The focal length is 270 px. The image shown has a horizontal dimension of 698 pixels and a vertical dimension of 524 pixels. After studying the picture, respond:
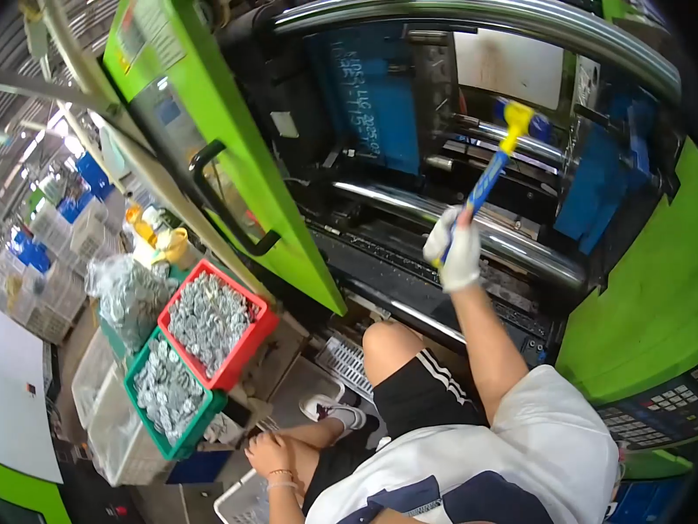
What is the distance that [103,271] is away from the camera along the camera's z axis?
55.7 cm

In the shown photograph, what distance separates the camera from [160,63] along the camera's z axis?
18.5 centimetres

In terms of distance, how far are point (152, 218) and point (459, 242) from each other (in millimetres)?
1007

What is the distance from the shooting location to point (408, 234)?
66.4 cm

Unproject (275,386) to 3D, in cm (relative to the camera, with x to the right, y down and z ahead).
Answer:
(-24.9, 42.7, 82.7)

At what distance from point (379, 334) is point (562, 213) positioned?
0.46 m

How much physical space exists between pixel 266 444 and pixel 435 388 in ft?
1.27

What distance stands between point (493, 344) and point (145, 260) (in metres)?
1.18

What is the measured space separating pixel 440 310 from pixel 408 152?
1.156 feet

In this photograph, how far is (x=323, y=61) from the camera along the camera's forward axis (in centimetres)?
43.4

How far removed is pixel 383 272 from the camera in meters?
0.66

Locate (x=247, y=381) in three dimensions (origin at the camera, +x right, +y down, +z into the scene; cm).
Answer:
(-34.2, 40.5, 80.1)

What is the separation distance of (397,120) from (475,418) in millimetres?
631

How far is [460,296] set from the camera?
1.154ft

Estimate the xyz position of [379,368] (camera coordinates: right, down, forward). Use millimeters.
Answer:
(67, 225, 538)

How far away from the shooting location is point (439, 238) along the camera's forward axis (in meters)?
0.37

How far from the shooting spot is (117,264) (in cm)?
62.5

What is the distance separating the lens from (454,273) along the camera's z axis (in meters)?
0.35
